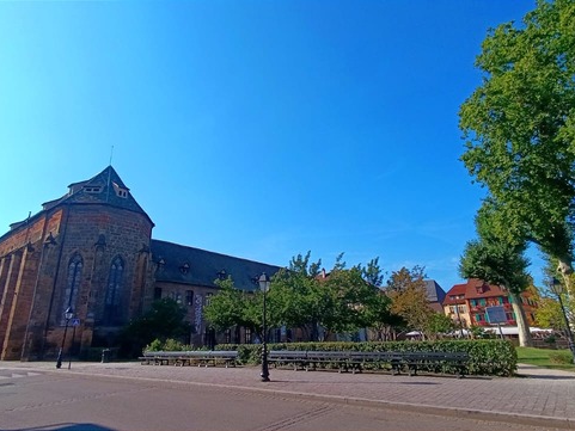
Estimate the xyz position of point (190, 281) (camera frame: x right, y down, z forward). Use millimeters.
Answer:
(-12070, 8123, 42603)

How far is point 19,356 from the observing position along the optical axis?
28.0 m

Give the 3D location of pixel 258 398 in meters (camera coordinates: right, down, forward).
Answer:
(-0.83, 5.06, 9.69)

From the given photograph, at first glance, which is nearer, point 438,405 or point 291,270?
point 438,405

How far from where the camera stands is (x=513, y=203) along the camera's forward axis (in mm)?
16447

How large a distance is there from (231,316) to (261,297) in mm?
3648

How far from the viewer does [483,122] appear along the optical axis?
658 inches

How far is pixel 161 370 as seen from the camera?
17.4 meters

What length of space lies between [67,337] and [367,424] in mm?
29768

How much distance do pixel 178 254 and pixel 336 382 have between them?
37979 millimetres

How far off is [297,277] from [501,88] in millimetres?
16956

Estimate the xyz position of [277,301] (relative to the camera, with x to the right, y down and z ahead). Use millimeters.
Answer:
(-768, 6099, 24899)

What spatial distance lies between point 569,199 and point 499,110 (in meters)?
4.82

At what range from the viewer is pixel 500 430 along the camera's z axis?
624 centimetres

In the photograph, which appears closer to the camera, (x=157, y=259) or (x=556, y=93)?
(x=556, y=93)

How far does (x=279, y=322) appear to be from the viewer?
25.1 m

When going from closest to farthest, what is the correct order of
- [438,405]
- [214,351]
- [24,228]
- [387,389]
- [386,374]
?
[438,405] < [387,389] < [386,374] < [214,351] < [24,228]

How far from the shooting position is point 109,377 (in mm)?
14968

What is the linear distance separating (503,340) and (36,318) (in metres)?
32.6

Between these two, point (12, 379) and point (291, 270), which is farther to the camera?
point (291, 270)

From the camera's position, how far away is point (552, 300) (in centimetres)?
2427

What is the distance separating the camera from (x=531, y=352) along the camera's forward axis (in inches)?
965

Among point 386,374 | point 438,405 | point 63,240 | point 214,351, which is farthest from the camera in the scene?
point 63,240
